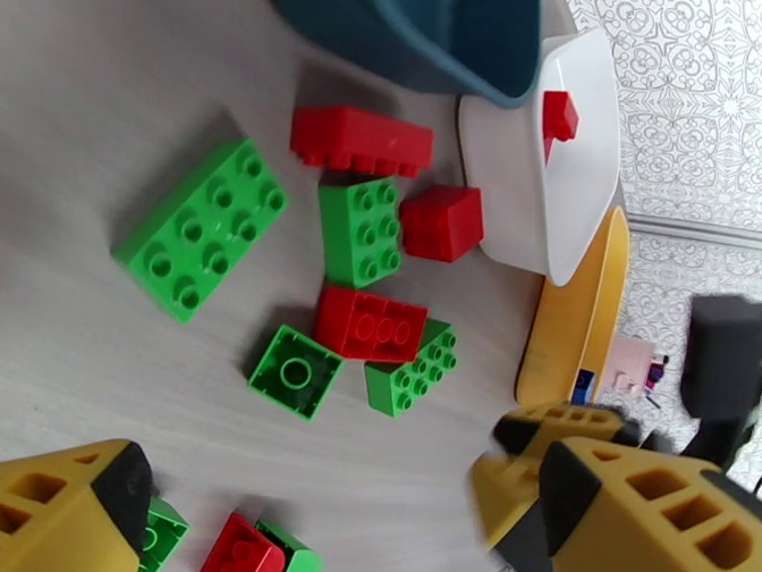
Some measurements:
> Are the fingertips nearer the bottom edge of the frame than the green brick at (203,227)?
Yes.
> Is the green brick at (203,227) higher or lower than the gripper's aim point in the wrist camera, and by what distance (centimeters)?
1.8 cm up relative to the gripper axis.
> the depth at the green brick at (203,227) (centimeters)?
Roughly 15.9 cm from the viewpoint.
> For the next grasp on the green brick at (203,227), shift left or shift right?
The answer is left.
